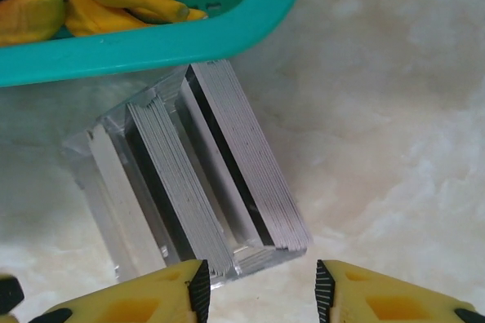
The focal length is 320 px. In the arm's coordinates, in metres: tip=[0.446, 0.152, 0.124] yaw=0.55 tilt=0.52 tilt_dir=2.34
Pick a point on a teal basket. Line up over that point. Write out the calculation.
Teal basket: pixel (163, 41)
Spot straight below the gripper: (274, 246)
Error right in the picture ~ -0.033 m
Error up in the picture ~ 0.074 m
Picture right, in the arm's axes = (cos(yaw), sin(yaw)) = (cos(0.55), sin(0.55)) = (0.853, 0.523)
Picture up, in the arm's axes = (-sin(yaw), cos(yaw)) = (-0.523, 0.853)
Move = error right * picture right + error up * picture up = -0.033 * (0.853, 0.523) + 0.074 * (-0.523, 0.853) = (-0.067, 0.046) m
New position = tip + move = (0.446, 0.152) + (-0.067, 0.046) = (0.379, 0.198) m
Distance to move = sqrt((-0.067)**2 + 0.046**2) = 0.081 m
Already lined up (within 0.02 m)? 0.081 >= 0.02, so no
